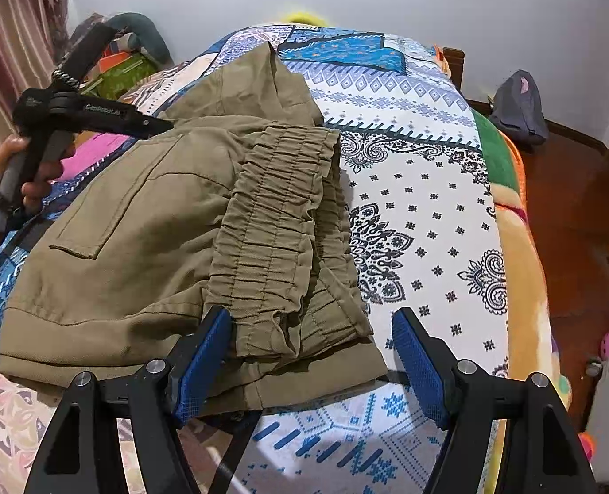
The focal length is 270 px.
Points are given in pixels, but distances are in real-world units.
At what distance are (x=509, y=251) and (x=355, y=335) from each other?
13.2cm

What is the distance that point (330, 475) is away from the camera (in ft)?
0.298

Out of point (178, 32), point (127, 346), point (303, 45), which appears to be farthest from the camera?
point (178, 32)

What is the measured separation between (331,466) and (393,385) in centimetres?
5.1

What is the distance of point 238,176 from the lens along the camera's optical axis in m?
0.151

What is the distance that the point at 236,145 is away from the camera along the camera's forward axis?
160mm

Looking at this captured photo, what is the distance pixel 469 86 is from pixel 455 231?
5.035 feet

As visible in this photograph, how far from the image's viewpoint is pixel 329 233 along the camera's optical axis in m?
0.156

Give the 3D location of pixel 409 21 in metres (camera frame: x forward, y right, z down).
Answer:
(0.939, 0.514, -1.131)

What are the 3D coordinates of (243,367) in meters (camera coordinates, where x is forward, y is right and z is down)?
(0.113, -0.028, 0.054)

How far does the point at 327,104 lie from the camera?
0.263 m

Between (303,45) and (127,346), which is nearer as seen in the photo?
(127,346)

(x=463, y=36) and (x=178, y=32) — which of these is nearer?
(x=463, y=36)

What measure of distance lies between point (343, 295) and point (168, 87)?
25.77 inches

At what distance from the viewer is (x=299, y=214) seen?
14.4cm

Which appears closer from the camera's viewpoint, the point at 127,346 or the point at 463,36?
the point at 127,346

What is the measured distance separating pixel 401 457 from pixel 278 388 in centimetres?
6.8

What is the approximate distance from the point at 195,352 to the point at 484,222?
0.199 meters

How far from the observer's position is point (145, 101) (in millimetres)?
513

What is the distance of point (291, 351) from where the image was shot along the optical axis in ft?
0.365

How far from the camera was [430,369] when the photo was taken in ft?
0.238

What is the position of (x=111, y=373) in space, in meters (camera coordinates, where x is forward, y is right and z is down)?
(0.102, -0.098, 0.065)

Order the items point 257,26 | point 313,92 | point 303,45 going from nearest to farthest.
1. point 313,92
2. point 303,45
3. point 257,26
